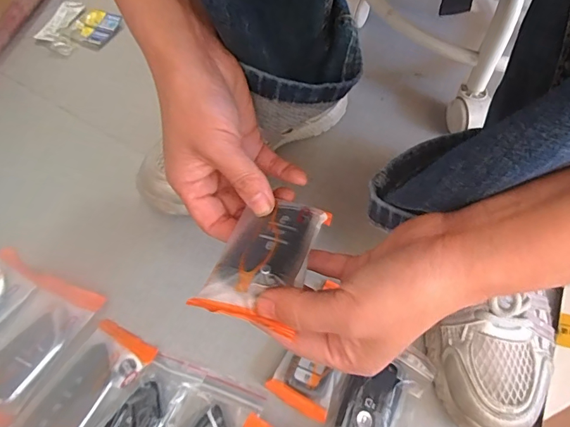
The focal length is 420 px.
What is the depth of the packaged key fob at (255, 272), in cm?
24.2
